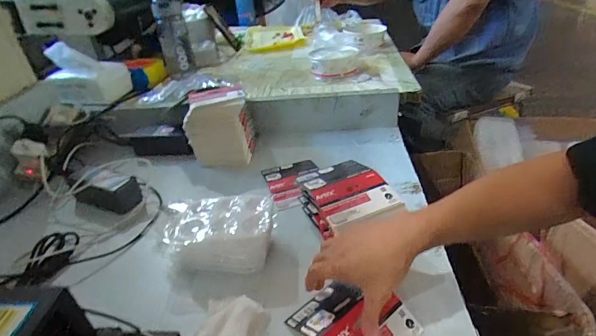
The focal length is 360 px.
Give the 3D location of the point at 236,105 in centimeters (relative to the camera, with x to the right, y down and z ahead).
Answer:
(-11.7, -12.0, 67.9)

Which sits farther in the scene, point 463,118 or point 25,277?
point 463,118

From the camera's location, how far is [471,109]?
1170 mm

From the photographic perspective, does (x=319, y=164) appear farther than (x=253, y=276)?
Yes

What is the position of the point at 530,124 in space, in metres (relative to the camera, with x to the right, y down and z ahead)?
(0.729, -0.136, 1.112)

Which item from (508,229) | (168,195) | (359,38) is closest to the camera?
(508,229)

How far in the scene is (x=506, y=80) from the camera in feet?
3.753

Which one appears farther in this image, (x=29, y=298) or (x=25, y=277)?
(x=25, y=277)

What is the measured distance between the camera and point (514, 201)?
1.140ft

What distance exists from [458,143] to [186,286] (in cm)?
111.0

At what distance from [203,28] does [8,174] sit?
714 millimetres

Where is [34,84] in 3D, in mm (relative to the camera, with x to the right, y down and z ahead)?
(-583, -185, 785)

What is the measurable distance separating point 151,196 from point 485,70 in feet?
3.224

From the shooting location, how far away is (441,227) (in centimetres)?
33.4

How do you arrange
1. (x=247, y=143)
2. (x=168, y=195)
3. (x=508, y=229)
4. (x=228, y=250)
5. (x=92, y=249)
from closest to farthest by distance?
(x=508, y=229), (x=228, y=250), (x=92, y=249), (x=168, y=195), (x=247, y=143)

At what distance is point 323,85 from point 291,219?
1.297ft

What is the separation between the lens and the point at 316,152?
2.370ft

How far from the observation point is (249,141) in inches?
28.36

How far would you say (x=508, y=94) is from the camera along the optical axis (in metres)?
1.244

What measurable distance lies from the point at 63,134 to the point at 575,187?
836 mm

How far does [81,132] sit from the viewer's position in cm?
73.8

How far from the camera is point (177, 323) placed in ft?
1.411

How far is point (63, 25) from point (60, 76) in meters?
0.145
